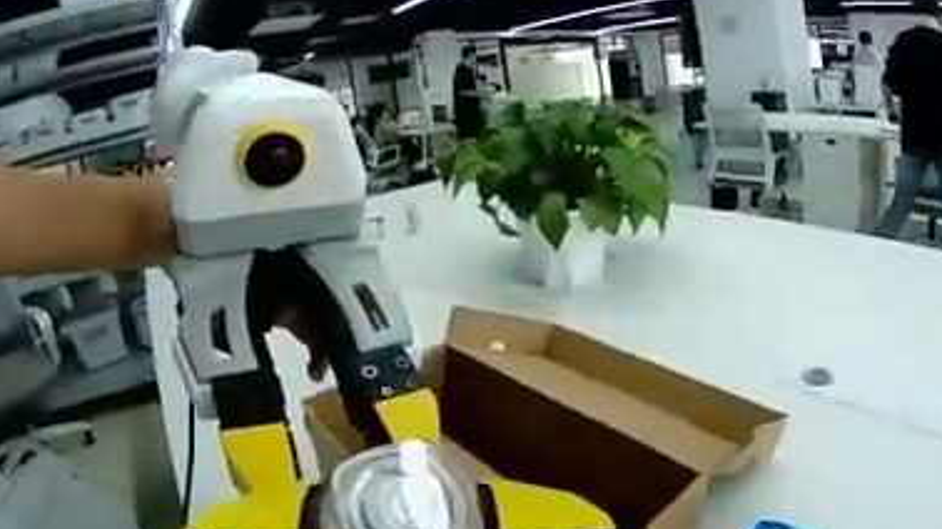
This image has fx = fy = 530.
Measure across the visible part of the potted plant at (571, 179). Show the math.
Actual span ≈ 25.9 cm
Opposite edges: (504, 108), (622, 234)
Apparent span = √((622 − 504)² + (234 − 108)²) = 173 px
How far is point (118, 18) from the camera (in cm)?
207.9
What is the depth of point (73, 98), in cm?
342.4
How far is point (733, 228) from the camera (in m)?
0.936
